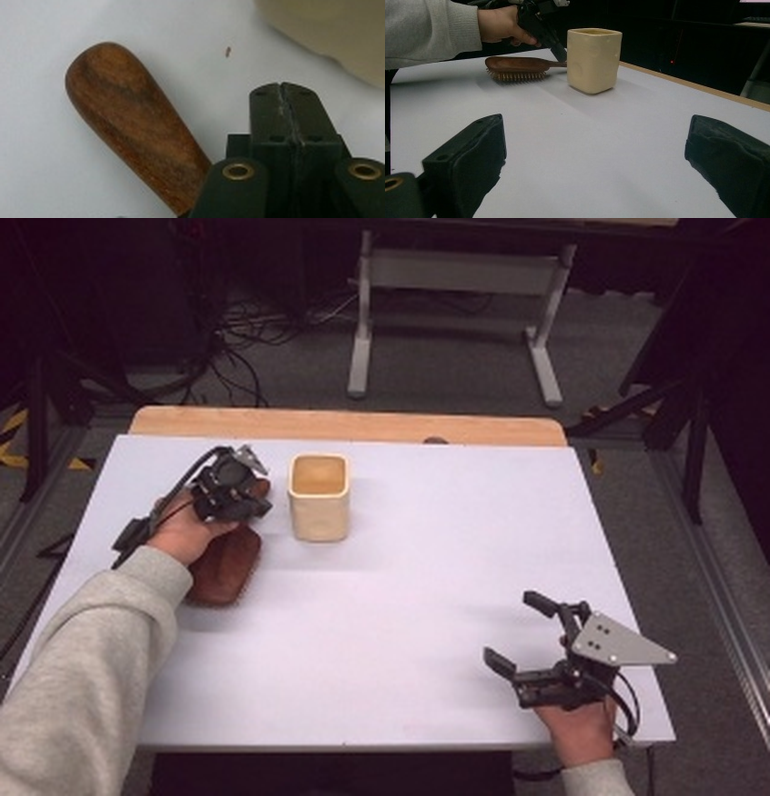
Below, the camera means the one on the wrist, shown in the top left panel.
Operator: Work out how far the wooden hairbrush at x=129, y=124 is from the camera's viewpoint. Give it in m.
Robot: Looks like 0.126 m.
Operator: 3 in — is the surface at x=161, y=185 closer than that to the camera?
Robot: No
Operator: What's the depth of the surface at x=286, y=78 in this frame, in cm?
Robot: The depth is 14.6 cm.
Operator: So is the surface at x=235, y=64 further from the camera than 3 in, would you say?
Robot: Yes
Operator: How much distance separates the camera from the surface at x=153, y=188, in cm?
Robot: Roughly 11.8 cm.
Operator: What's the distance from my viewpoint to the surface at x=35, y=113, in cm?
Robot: Around 17.1 cm.
